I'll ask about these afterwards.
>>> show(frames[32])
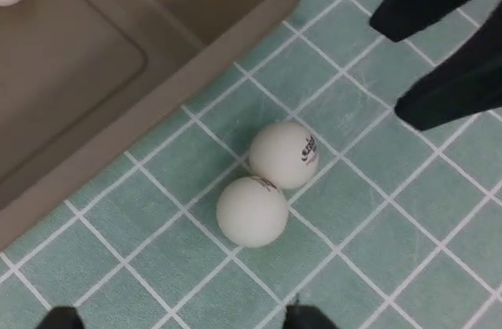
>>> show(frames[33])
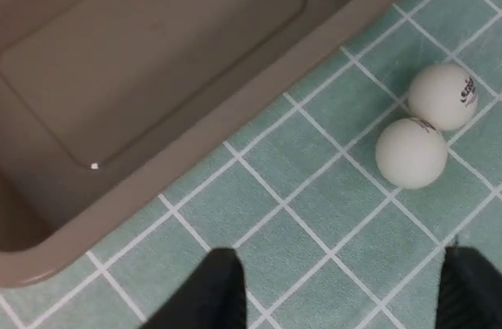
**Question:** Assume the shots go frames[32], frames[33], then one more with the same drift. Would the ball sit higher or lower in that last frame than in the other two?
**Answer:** higher

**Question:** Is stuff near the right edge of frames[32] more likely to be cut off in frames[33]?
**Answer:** yes

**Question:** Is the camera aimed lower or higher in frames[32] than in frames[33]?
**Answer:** higher

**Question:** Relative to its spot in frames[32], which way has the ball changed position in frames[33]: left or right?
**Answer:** right

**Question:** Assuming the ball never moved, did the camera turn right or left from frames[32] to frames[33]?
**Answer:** left

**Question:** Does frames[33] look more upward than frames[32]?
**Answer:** no

